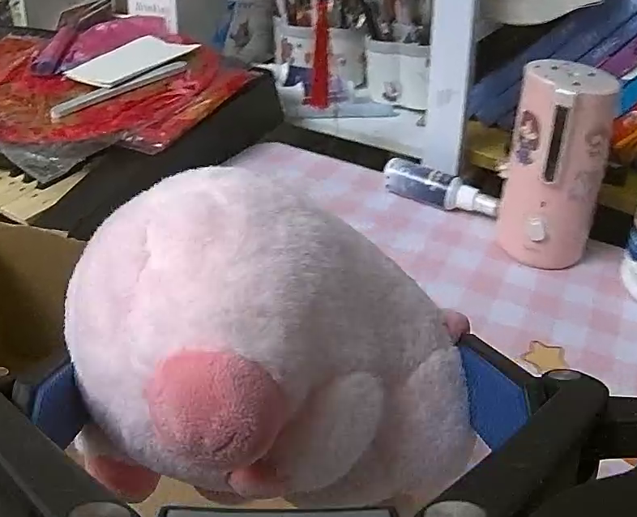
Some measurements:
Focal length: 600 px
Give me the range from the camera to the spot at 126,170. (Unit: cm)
55 centimeters
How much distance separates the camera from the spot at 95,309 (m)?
0.10 meters
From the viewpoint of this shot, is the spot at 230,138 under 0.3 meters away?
no
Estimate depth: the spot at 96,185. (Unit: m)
0.54 meters
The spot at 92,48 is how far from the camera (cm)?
73 centimeters
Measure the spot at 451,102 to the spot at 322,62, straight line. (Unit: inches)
6 inches
